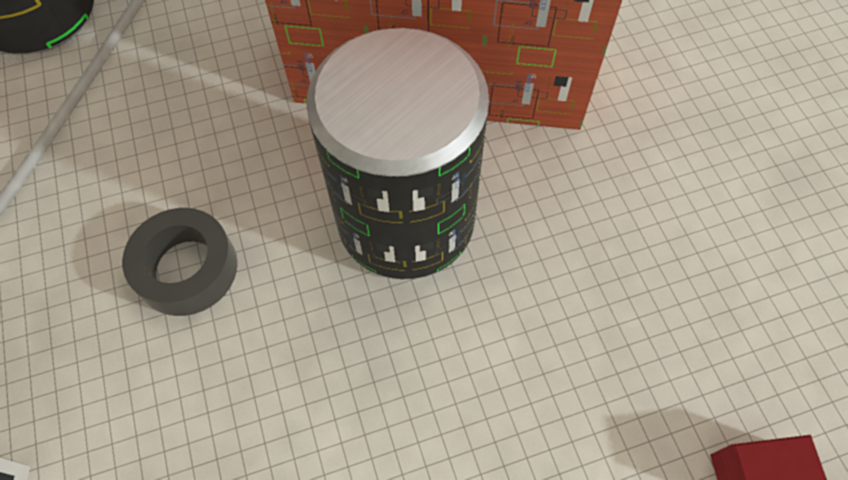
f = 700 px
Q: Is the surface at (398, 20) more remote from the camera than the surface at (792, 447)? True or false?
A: true
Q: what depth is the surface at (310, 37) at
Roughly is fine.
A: Estimated at 36 cm.
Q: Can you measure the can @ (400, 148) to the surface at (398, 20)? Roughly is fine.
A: Best guess: 10 cm.
